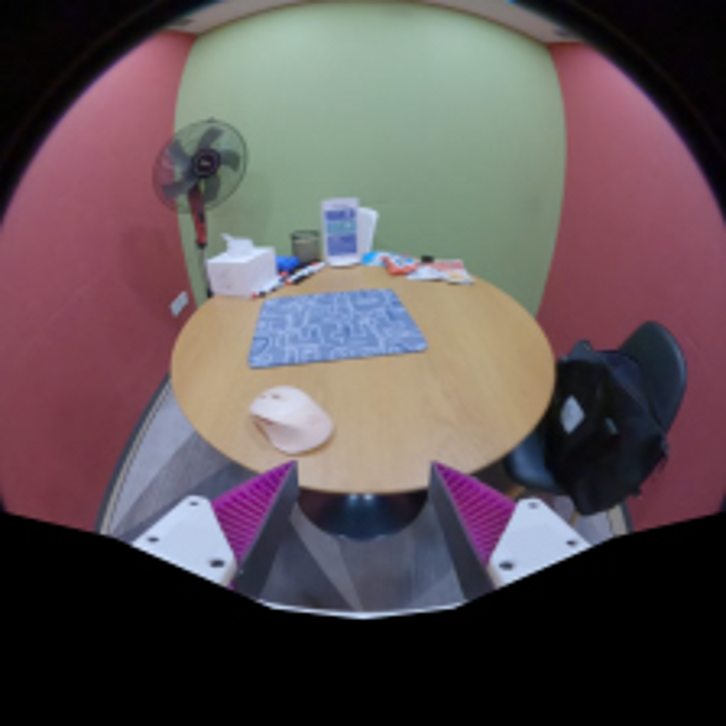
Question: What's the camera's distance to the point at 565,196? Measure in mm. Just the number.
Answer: 1197

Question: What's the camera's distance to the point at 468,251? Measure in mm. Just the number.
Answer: 1534

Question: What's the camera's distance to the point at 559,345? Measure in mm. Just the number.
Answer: 1535

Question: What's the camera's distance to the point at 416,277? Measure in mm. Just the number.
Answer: 727

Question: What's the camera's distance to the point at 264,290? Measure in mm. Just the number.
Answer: 636

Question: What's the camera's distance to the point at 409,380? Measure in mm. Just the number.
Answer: 409

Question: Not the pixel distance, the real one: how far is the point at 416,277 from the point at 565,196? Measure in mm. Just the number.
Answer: 1491

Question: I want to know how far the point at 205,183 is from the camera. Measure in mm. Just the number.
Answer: 881

